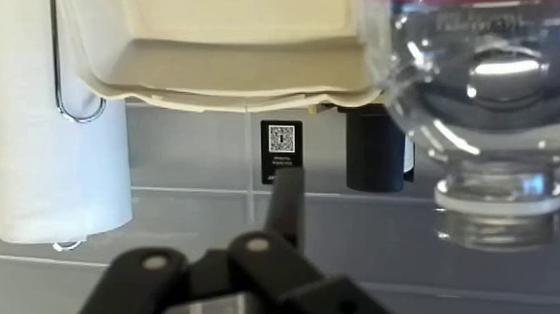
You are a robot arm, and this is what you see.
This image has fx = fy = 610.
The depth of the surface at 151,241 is 0.768 metres.
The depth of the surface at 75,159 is 0.597 metres.
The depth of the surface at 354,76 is 0.385 metres.
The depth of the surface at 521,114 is 0.120 metres.
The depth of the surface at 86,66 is 0.453 metres.
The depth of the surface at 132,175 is 0.761 metres.
